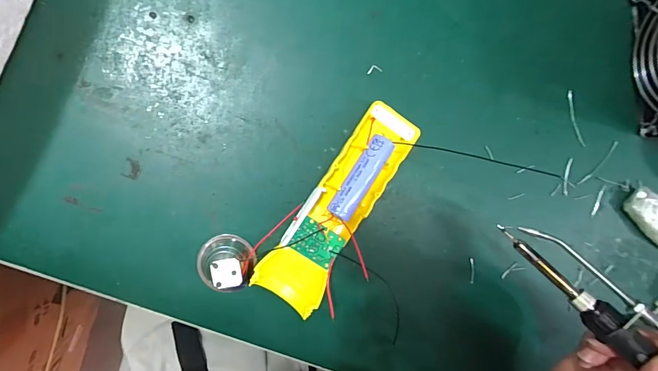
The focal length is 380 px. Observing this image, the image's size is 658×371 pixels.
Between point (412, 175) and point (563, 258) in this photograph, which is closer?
point (563, 258)

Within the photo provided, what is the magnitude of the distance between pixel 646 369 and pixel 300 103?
26.9cm

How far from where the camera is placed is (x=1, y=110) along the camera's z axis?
0.253 metres

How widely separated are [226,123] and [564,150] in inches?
10.89

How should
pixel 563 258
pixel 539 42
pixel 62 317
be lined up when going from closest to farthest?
1. pixel 563 258
2. pixel 539 42
3. pixel 62 317

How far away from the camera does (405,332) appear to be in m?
0.322

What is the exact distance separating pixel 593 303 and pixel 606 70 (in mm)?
190

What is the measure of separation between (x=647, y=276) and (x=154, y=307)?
0.411m

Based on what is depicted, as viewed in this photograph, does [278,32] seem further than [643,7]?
No

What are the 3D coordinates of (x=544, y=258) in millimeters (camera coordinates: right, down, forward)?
(140, 48, 261)

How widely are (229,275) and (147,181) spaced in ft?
0.307

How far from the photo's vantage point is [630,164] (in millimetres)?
338

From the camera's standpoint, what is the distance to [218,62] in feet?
0.905

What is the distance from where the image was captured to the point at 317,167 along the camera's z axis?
297 mm

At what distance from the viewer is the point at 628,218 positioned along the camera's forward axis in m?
0.336

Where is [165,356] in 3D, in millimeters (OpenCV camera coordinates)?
(-166, 172, 378)

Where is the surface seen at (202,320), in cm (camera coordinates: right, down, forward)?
(-9.9, 10.5, 29.2)

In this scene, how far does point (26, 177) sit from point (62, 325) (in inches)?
20.80

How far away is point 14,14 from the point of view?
0.235 m

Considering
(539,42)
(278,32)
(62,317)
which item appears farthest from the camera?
(62,317)

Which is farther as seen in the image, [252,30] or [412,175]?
[412,175]

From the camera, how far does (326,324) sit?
310 millimetres

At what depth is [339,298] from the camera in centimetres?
30.9
